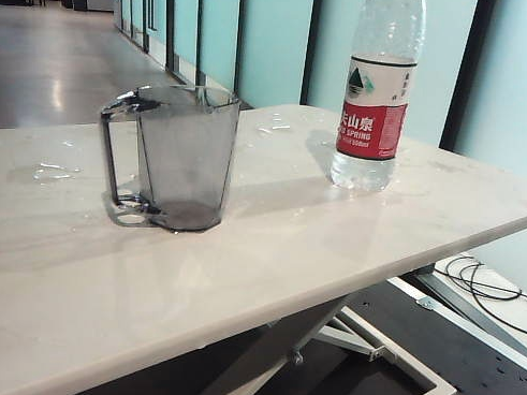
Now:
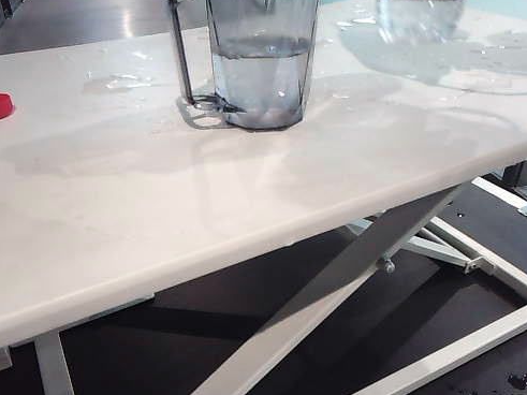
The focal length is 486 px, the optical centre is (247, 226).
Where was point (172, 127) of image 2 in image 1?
[96, 222]
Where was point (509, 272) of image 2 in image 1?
[408, 361]
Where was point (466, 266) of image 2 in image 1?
[370, 355]
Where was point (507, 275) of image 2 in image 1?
[406, 364]
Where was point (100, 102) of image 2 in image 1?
[24, 192]
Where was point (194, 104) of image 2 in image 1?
[119, 205]
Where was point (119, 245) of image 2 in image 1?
[32, 348]
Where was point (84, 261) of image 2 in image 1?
out of view
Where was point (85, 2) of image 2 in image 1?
[15, 69]
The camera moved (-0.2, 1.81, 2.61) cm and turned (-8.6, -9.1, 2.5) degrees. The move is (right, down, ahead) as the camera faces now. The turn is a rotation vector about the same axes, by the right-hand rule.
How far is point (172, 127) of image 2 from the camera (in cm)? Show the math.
Same point in image 1: (96, 222)
Lens distortion: small
Without the rotation = (96, 222) rotated by (8.6, 9.1, -2.5) degrees = (175, 155)
Parallax in y = 155 − 127 = 28 px
Pixels from centre = 155 − 226 = -71 px
Depth = (focal length × move down − pixels from centre × move ahead) / parallax = (486 × 1.81 − (-71) × 2.61) / 28 = (879.66 − (-185.31)) / 28 = 1064.97 / 28 = 38.0 cm
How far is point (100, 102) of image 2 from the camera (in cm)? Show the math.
Same point in image 1: (24, 192)
Lens distortion: small
Without the rotation = (24, 192) rotated by (8.6, 9.1, -2.5) degrees = (106, 129)
Parallax in y = 129 − 102 = 27 px
Pixels from centre = 129 − 226 = -97 px
Depth = (focal length × move down − pixels from centre × move ahead) / parallax = (486 × 1.81 − (-97) × 2.61) / 27 = (879.66 − (-253.17)) / 27 = 1132.83 / 27 = 42.0 cm
